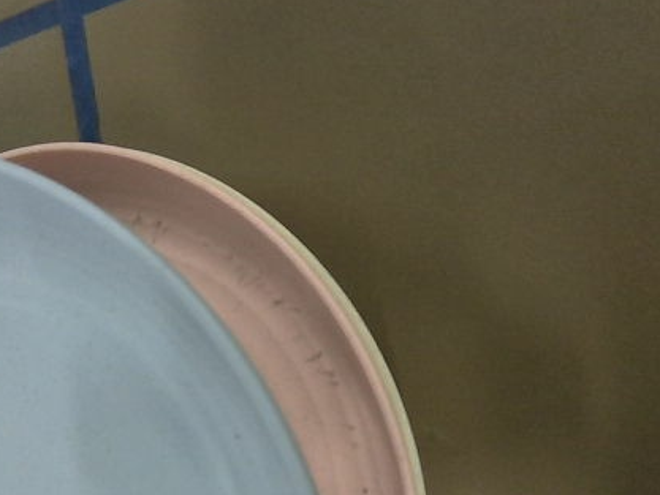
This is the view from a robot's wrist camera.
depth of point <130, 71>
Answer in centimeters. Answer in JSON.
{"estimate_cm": 25.3}
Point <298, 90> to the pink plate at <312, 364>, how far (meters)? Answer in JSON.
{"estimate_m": 0.086}
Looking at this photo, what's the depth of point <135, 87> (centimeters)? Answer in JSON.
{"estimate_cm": 25.2}
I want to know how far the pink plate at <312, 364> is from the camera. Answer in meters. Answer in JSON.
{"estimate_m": 0.208}
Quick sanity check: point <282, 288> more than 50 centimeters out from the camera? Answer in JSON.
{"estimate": false}
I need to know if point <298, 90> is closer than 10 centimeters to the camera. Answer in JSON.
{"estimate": false}
